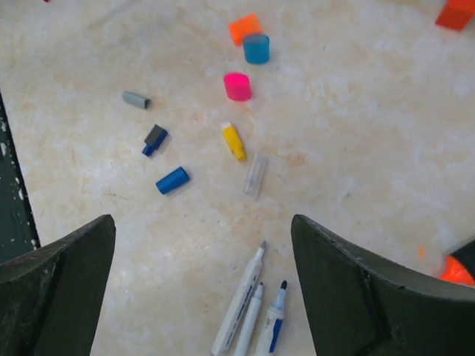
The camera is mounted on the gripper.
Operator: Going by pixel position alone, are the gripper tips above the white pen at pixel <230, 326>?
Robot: Yes.
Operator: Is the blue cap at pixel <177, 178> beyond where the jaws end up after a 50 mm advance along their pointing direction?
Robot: yes
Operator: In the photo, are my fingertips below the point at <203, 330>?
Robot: No.
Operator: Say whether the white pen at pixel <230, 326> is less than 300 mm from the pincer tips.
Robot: yes
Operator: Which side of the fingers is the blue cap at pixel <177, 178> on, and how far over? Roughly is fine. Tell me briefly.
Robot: Maybe 29 mm left.
